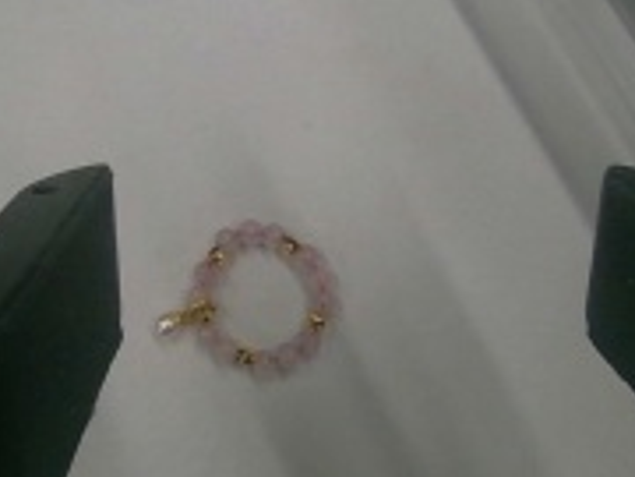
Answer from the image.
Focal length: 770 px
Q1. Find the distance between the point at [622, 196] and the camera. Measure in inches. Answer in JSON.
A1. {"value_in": 3.3}

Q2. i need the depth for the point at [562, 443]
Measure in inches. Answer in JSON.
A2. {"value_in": 5.4}

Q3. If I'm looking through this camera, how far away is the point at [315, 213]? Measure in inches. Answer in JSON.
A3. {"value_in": 5.8}

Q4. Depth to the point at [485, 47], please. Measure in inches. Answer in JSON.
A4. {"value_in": 5.9}

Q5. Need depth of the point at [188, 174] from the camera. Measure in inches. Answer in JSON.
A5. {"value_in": 5.9}

